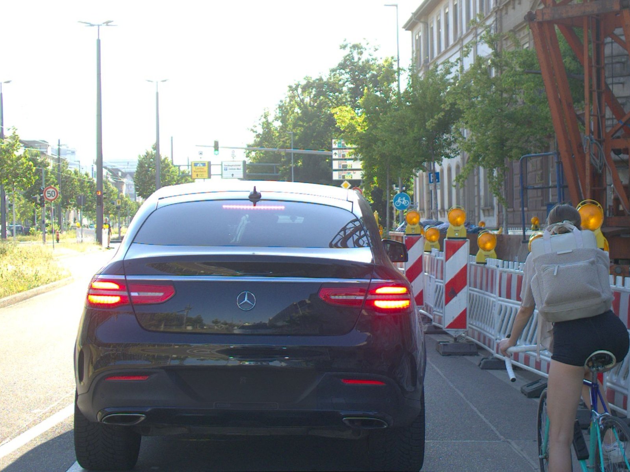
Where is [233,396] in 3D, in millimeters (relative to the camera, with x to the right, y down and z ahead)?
(-415, 812, 6871)

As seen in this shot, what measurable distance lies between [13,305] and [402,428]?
1589 cm

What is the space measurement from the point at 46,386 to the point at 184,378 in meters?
5.10

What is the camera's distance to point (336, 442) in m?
7.89

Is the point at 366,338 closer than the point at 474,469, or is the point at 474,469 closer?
the point at 366,338

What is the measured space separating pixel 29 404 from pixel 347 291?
4613 mm

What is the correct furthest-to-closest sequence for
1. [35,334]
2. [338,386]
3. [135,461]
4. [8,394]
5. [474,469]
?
[35,334]
[8,394]
[474,469]
[135,461]
[338,386]

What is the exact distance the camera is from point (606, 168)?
50.7 ft

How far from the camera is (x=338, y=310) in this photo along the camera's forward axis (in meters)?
6.96

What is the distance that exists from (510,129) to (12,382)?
787 inches

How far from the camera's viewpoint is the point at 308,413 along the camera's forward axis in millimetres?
6934

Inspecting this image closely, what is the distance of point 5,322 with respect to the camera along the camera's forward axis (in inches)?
750

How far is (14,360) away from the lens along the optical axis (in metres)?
14.0

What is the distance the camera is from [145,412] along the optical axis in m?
6.99

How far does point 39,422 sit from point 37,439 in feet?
2.33

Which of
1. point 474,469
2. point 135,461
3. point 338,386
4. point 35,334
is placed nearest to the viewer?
point 338,386

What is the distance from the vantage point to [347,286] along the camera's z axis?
7.07 m

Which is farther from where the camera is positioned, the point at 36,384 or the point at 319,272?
the point at 36,384

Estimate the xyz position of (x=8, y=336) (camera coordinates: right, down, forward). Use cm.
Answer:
(-378, 124, 1666)

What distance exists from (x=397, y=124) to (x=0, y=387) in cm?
3294

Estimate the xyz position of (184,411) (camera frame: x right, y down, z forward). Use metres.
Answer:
(-0.68, 0.91, 7.02)

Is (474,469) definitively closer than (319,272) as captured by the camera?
No

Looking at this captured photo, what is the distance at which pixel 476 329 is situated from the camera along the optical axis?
15.4m
